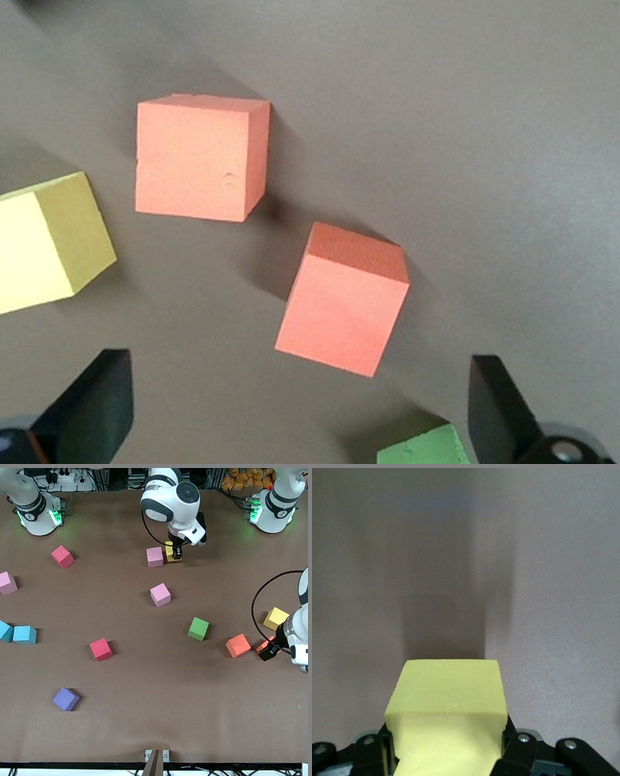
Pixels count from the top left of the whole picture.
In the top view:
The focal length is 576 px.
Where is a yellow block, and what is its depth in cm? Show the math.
Pixel: (27, 244)
Opposite edges: (11, 192), (52, 302)
Apparent span = sqrt((52 - 11)^2 + (302 - 192)^2) = 117 px
Real span ≈ 6.6 cm
Distance = focal length * real span / apparent span = 576 * 6.6 / 117 = 32.5 cm
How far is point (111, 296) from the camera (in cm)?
38.9
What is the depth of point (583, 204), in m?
0.36
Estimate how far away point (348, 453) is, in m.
0.41
